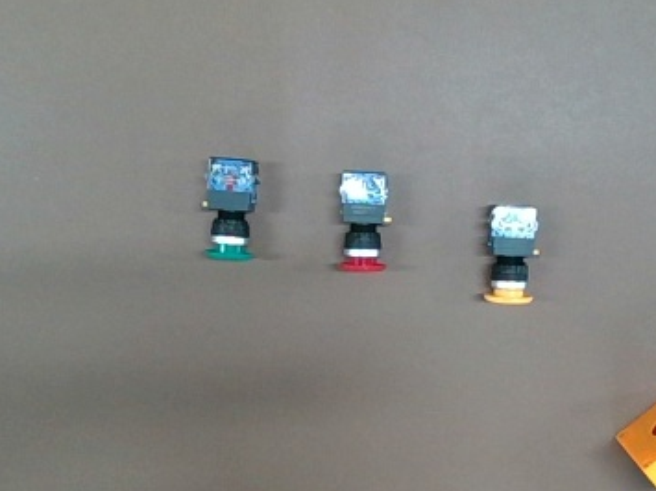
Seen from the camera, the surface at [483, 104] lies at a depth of five hundred sixty-three millimetres.
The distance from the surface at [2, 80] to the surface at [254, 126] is one hundred ninety-six millimetres.
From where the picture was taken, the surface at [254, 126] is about five hundred eighty-three millimetres away.
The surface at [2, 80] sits five hundred ninety-nine millimetres from the camera.
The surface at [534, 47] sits five hundred fifty-four millimetres from the camera.
